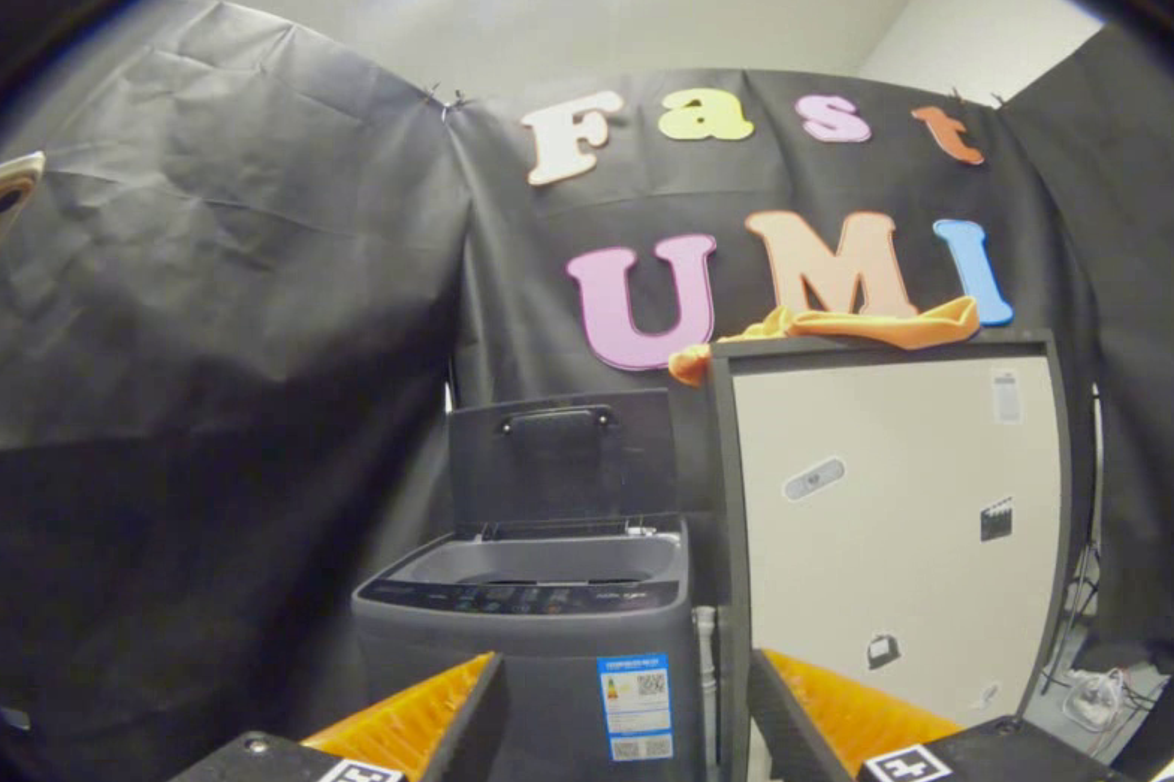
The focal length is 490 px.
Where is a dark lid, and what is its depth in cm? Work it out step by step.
Pixel: (557, 461)
Opposite edges: (451, 468), (673, 451)
Apparent span = sqrt((673 - 451)**2 + (468 - 451)**2) = 223 px
Real span ~ 33.2 cm
Distance = focal length * real span / apparent span = 490 * 33.2 / 223 = 73.0 cm
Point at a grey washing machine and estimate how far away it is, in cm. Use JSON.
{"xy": [497, 588], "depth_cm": 47.1}
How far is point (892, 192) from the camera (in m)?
0.808
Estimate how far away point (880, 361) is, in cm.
35.5
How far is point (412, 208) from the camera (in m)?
0.762
